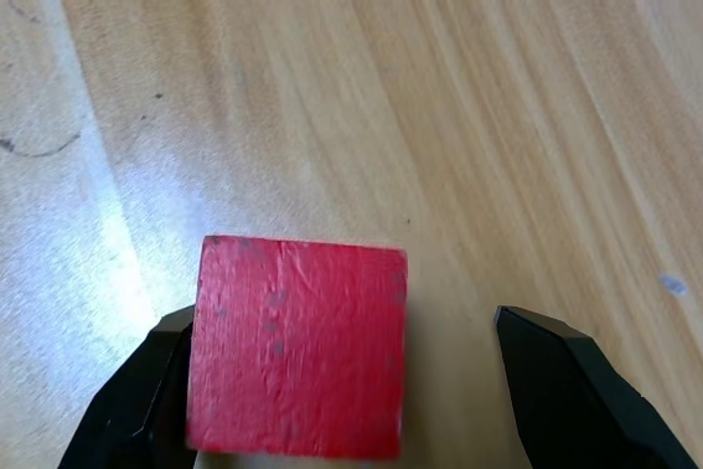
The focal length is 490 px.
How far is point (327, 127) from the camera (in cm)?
13.8
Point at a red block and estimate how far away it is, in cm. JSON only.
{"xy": [296, 372], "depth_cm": 9.1}
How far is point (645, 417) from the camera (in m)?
0.081
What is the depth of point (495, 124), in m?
0.140
